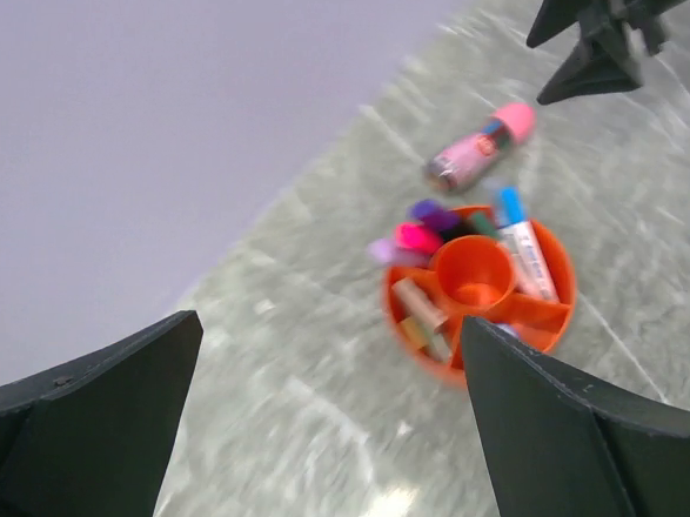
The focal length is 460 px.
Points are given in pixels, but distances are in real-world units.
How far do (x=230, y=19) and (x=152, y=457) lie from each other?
15.58 inches

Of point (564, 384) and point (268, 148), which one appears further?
point (268, 148)

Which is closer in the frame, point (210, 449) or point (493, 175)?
point (210, 449)

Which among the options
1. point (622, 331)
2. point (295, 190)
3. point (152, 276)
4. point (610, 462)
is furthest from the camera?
point (295, 190)

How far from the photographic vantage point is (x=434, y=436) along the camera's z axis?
41.7cm

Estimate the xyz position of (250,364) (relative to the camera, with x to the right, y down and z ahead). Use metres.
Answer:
(-0.100, 0.113, 0.486)

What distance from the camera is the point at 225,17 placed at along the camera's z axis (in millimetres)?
403

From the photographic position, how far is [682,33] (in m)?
0.536

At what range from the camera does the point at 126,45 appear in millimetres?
357

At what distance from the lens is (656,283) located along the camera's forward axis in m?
0.427

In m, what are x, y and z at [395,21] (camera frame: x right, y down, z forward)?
(0.062, -0.288, 0.563)

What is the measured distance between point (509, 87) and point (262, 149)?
0.307 m

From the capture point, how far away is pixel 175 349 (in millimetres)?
129

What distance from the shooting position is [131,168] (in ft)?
1.365

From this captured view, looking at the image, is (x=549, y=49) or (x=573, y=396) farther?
(x=549, y=49)

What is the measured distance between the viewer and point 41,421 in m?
0.073

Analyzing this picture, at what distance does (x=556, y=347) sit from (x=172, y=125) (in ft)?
1.345

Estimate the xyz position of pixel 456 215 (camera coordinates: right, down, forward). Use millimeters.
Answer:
(95, -36, 392)

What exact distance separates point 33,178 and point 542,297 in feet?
1.378

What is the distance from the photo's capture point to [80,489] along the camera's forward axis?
0.083 meters

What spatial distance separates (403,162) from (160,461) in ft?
1.561

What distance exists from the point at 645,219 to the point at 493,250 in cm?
21.1

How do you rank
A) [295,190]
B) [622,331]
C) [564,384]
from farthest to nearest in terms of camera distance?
[295,190]
[622,331]
[564,384]
